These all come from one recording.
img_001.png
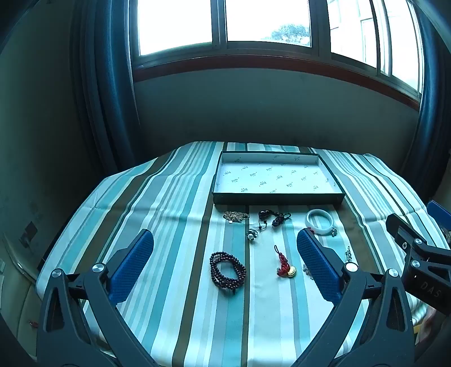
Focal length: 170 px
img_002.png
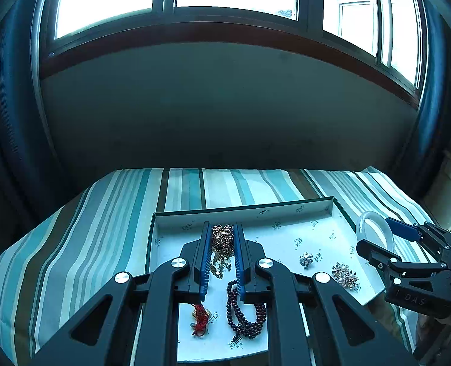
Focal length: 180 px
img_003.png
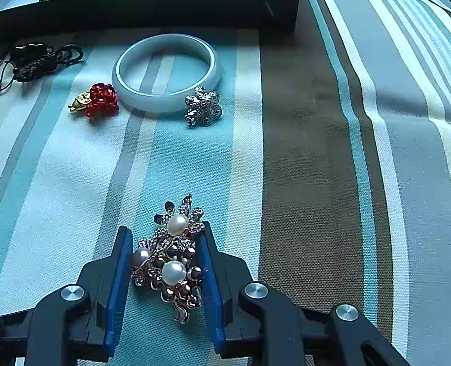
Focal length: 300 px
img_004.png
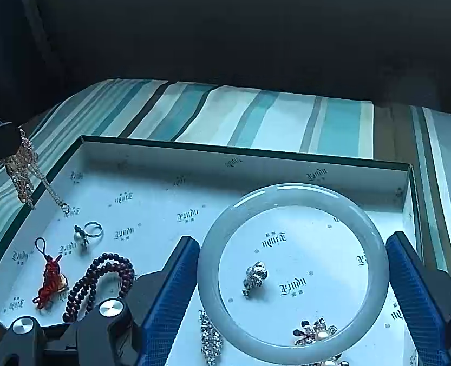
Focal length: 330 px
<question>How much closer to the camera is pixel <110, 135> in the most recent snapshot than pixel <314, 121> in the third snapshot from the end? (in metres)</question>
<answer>0.213 m</answer>
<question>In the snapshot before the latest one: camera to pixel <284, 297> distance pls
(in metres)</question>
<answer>0.078 m</answer>
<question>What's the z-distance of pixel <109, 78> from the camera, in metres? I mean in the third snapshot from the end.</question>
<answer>0.436 m</answer>
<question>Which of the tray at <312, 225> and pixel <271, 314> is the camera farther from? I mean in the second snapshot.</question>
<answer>The tray at <312, 225></answer>
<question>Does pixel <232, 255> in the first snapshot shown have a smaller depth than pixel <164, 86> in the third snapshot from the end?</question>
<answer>Yep</answer>
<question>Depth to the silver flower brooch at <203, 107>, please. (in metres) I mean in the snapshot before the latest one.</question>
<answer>0.158 m</answer>
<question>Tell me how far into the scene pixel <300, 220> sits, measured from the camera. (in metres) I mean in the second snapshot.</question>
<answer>0.311 m</answer>
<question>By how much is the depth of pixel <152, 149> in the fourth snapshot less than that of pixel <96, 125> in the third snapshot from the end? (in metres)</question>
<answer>0.208 m</answer>
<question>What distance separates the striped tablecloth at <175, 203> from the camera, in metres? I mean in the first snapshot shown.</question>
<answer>0.407 m</answer>
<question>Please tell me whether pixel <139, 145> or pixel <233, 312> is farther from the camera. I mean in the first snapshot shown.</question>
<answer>Pixel <139, 145></answer>
